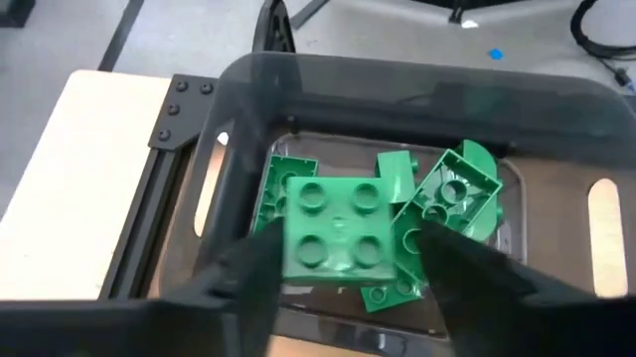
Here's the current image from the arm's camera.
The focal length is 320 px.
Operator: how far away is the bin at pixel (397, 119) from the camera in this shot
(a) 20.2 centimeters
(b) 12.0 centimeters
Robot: a
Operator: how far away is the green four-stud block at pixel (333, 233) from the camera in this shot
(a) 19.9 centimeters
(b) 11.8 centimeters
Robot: b
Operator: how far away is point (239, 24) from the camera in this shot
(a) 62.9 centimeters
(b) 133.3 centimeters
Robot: b
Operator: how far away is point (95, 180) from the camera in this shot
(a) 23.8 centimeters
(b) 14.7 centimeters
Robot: a
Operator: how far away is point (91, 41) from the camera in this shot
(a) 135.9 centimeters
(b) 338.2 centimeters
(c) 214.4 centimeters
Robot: a
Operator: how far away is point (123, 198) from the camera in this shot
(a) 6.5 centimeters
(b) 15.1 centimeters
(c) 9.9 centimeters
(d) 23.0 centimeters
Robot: d
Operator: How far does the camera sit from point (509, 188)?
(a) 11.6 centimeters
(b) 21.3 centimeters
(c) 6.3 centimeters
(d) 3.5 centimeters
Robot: b
